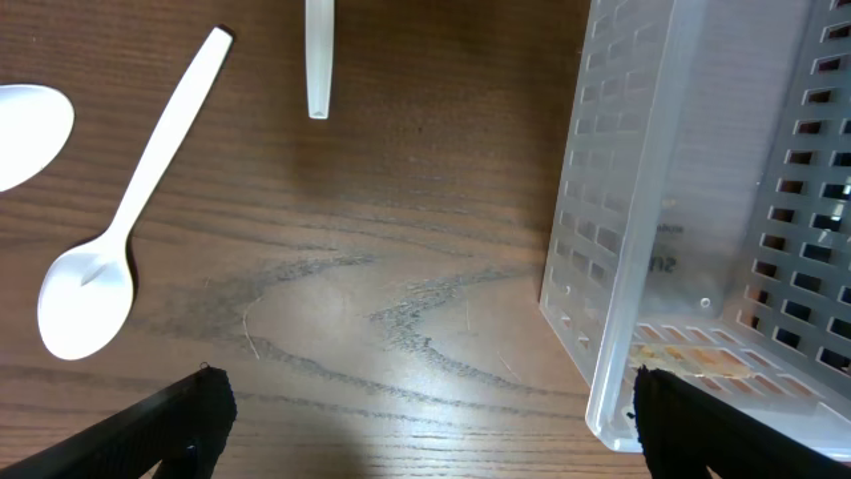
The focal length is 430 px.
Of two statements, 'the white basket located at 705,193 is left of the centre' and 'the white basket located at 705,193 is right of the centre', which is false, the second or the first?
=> The first
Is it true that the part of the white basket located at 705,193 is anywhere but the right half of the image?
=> No
